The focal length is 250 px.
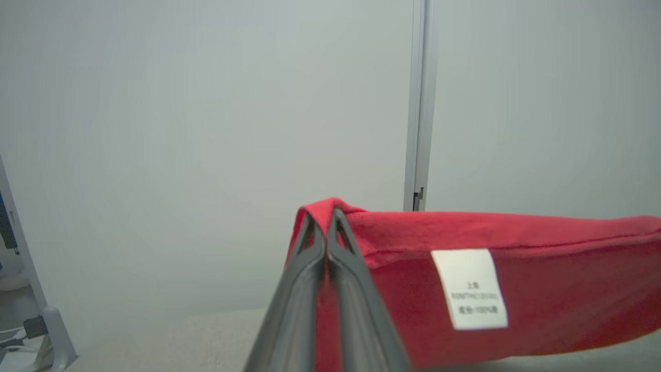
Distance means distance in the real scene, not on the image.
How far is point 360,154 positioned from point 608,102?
2.529 feet

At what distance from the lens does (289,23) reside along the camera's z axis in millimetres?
557

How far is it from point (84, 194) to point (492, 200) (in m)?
1.079

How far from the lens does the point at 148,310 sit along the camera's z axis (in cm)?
66.4

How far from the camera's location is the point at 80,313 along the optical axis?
2.108 feet

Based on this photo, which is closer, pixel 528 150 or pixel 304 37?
pixel 304 37

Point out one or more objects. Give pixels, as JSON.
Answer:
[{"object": "white label", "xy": [470, 289]}, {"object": "garment", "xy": [542, 268]}]

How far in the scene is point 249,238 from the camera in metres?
0.661

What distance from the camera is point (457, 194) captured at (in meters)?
0.725

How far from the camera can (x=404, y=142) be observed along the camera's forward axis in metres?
0.664

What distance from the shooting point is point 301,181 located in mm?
648

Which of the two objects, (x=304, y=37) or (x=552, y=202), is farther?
(x=552, y=202)

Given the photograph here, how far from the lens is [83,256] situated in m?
0.608

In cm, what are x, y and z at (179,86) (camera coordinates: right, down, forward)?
(-34.1, -24.8, 55.6)

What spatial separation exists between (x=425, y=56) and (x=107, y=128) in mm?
768

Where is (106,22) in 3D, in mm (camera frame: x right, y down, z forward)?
(-475, -369, 500)

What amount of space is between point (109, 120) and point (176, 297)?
0.469 meters
